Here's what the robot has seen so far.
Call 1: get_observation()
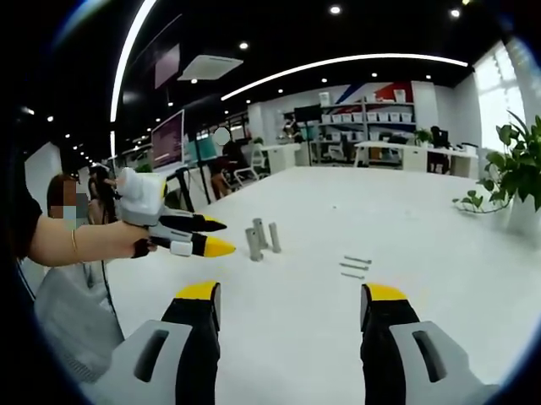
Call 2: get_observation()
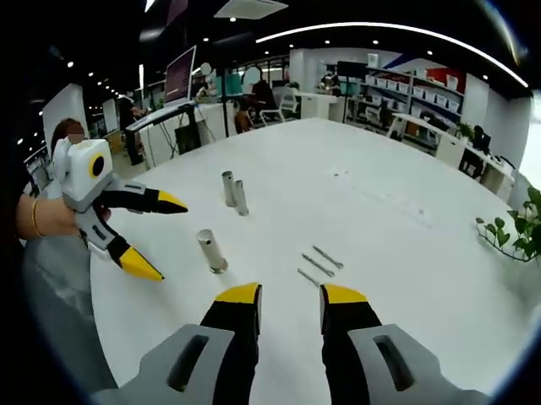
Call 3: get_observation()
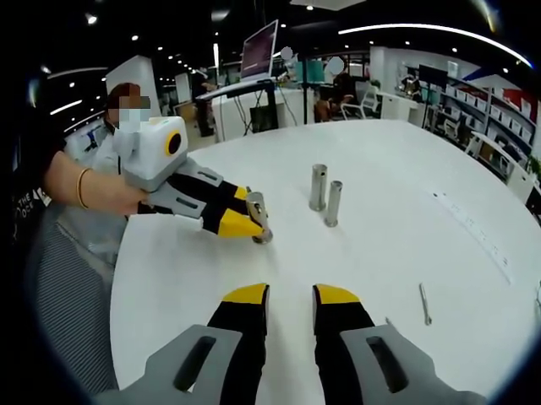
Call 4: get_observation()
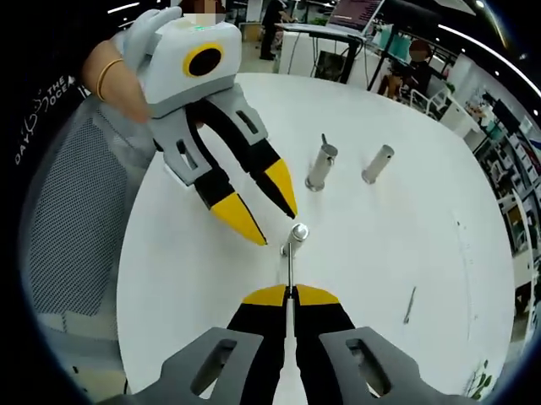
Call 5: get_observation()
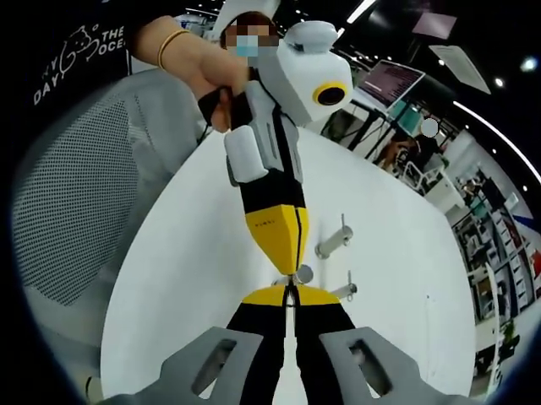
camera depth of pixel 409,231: 0.42 meters
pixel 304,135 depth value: 0.49 meters
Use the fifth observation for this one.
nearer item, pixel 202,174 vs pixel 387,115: Pixel 202,174
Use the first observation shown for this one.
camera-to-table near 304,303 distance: 0.22 meters
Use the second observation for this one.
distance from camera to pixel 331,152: 0.54 meters
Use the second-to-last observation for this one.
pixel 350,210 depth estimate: 0.22 meters
